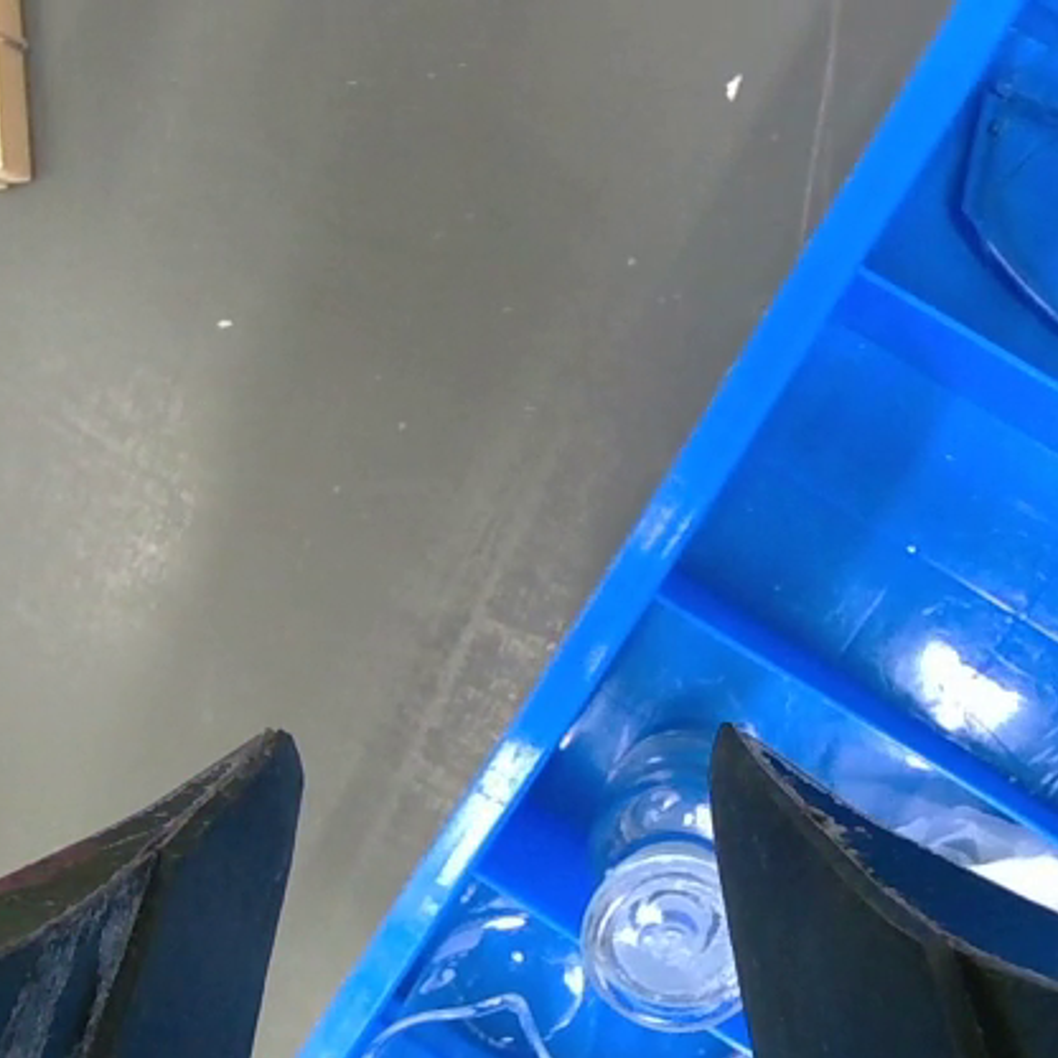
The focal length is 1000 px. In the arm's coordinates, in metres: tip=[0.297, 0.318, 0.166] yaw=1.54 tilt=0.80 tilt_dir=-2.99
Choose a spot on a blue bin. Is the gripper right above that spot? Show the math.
Blue bin: at (990, 540)
Spot straight below the gripper: (562, 689)
Offset right in the picture ≈ 0.105 m
Offset up in the picture ≈ 0.031 m
Picture right, in the arm's axes = (cos(yaw), sin(yaw)) = (cos(1.54), sin(1.54)) = (0.031, 1.000)
Picture up, in the arm's axes = (-sin(yaw), cos(yaw)) = (-1.000, 0.031)
Move = offset right * picture right + offset up * picture up = 0.105 * (0.031, 1.000) + 0.031 * (-1.000, 0.031) = (-0.028, 0.106) m
New position = tip + move = (0.297, 0.318) + (-0.028, 0.106) = (0.269, 0.424) m
Length of the move = sqrt((-0.028)^2 + 0.106^2) = 0.110 m
Lined up (within 0.02 m)? 0.110 >= 0.02, so no
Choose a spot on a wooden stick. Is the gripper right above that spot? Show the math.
Wooden stick: at (1, 151)
Spot straight below the gripper: (562, 689)
Offset right in the picture ≈ -0.178 m
Offset up in the picture ≈ 0.145 m
Picture right, in the arm's axes = (cos(yaw), sin(yaw)) = (cos(1.54), sin(1.54)) = (0.031, 1.000)
Picture up, in the arm's axes = (-sin(yaw), cos(yaw)) = (-1.000, 0.031)
Move = offset right * picture right + offset up * picture up = -0.178 * (0.031, 1.000) + 0.145 * (-1.000, 0.031) = (-0.151, -0.174) m
New position = tip + move = (0.297, 0.318) + (-0.151, -0.174) = (0.146, 0.144) m
Length of the move = sqrt((-0.151)^2 + (-0.174)^2) = 0.230 m
Lined up (within 0.02 m)? 0.230 >= 0.02, so no
